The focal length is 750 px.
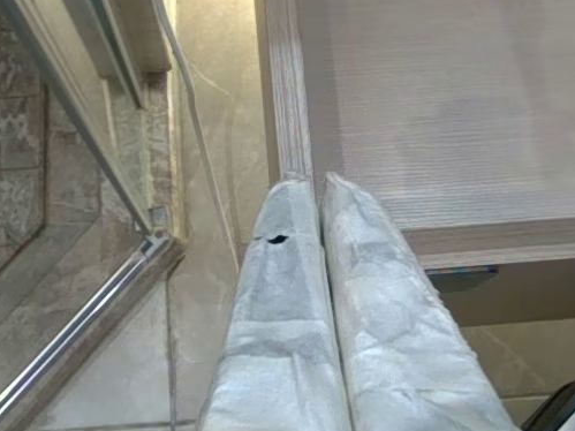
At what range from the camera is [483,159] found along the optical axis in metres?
0.42

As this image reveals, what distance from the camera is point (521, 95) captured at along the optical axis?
428 millimetres

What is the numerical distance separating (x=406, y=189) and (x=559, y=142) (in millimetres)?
91

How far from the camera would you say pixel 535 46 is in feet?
1.43

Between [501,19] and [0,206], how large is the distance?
40.2 centimetres

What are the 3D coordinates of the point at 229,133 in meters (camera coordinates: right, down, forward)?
(-0.056, -0.069, 0.641)

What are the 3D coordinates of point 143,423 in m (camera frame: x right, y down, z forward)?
(-0.115, 0.161, 0.555)

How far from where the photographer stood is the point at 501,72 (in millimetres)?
431

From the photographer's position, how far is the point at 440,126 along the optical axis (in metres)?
0.42

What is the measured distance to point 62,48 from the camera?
0.34 m

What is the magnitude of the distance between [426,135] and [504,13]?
0.09m

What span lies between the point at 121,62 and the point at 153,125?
7.2cm

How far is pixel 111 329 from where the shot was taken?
57.2 cm

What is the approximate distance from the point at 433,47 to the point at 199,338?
0.29m

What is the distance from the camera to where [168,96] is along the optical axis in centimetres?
61.9

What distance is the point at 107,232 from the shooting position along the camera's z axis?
0.58 metres

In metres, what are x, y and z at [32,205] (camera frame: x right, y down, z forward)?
(-0.212, -0.007, 0.591)
